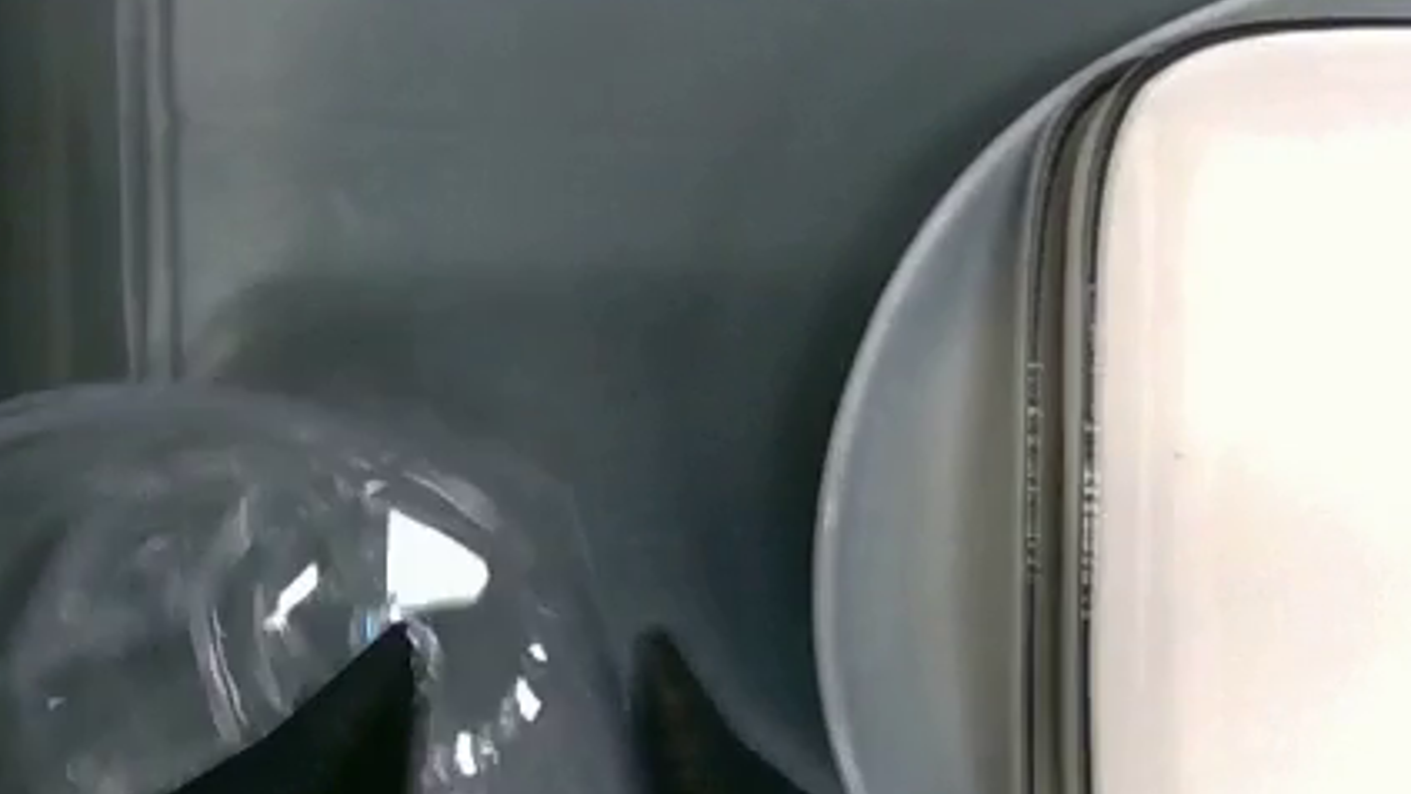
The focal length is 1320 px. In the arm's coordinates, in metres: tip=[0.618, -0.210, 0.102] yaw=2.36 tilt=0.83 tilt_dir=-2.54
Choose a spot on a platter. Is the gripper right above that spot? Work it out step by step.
Platter: pixel (942, 522)
Spot straight below the gripper: (461, 572)
Error right in the picture ≈ 0.070 m
Error up in the picture ≈ 0.010 m
Picture right, in the arm's axes = (cos(yaw), sin(yaw)) = (cos(2.36), sin(2.36)) = (-0.710, 0.704)
Picture up, in the arm's axes = (-sin(yaw), cos(yaw)) = (-0.704, -0.710)
Move = error right × picture right + error up × picture up = 0.070 × (-0.710, 0.704) + 0.010 × (-0.704, -0.710) = (-0.057, 0.042) m
New position = tip + move = (0.618, -0.210) + (-0.057, 0.042) = (0.561, -0.168) m
Length of the move = √((-0.057)² + 0.042²) = 0.071 m
Lined up (within 0.02 m)? 0.071 ≥ 0.02, so no
